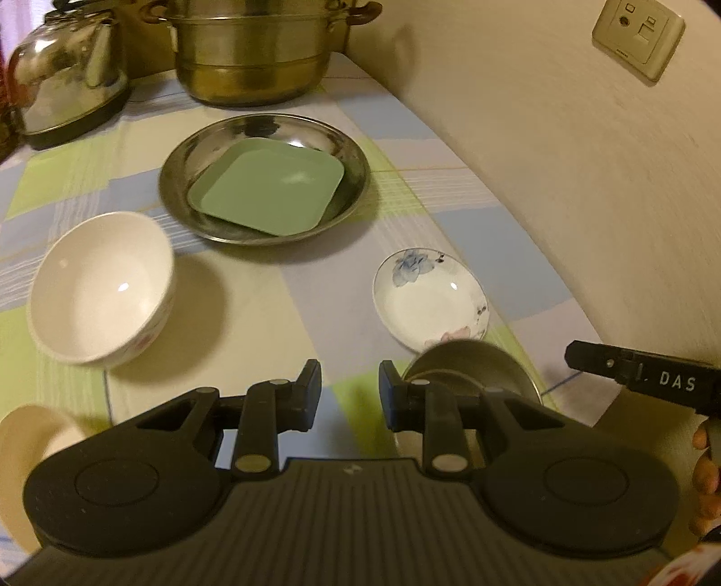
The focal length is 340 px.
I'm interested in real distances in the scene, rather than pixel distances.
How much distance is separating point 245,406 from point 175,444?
0.026 metres

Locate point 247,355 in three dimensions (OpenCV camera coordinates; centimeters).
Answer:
(-8.0, 5.2, 24.2)

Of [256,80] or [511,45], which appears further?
[256,80]

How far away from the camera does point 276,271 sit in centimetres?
28.8

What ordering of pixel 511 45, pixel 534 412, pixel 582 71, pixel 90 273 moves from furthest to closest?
pixel 511 45, pixel 582 71, pixel 90 273, pixel 534 412

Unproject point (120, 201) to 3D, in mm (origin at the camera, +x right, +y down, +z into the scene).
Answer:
(-261, -95, 304)

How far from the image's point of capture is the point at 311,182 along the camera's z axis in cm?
35.3

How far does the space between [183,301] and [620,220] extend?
428 millimetres

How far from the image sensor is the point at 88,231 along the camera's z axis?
20.6 cm

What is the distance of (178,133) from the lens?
38.3 cm

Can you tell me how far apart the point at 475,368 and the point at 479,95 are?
1.205 ft

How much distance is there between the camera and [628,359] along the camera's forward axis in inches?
7.00

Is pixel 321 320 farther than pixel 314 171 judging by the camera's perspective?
No

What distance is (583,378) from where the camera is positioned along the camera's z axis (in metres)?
0.278

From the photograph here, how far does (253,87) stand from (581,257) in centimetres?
48.2

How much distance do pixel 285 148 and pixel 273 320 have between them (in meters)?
0.220

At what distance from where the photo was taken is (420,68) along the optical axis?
0.469 m

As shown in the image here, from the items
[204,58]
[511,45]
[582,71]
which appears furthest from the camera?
[204,58]

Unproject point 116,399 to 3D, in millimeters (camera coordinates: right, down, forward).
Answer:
(-181, 86, 199)

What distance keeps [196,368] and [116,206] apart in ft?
0.728

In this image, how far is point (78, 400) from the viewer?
0.189 metres

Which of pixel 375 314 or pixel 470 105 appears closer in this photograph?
pixel 375 314

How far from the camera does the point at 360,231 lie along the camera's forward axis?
33.2 cm
